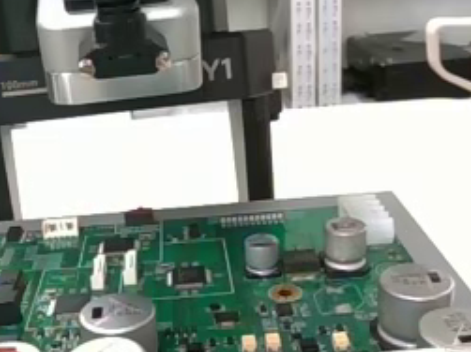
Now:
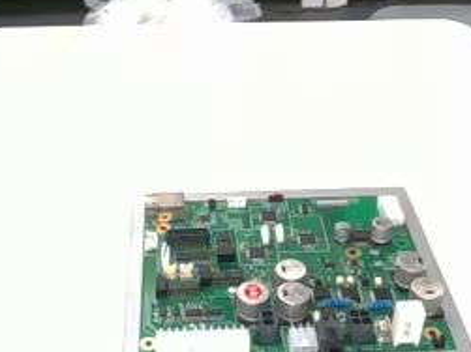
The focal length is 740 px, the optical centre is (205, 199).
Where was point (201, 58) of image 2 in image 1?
[137, 153]
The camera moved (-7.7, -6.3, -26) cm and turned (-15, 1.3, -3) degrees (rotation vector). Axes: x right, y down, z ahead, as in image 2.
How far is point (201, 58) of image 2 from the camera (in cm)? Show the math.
In image 1: (137, 153)
Lens distortion: small
Without the rotation = (137, 153) rotated by (15, -1.3, 3) degrees = (124, -54)
Shift in y = -54 - 58 = -112 px
Pixels from centre = -54 - 199 = -253 px
Depth = (focal length * move down - pixels from centre * move ahead) / shift = (740 * (-6.3) - (-253) * (-26)) / (-112) = (-4662 - 6578) / (-112) = -11240 / (-112) = 100.4 cm
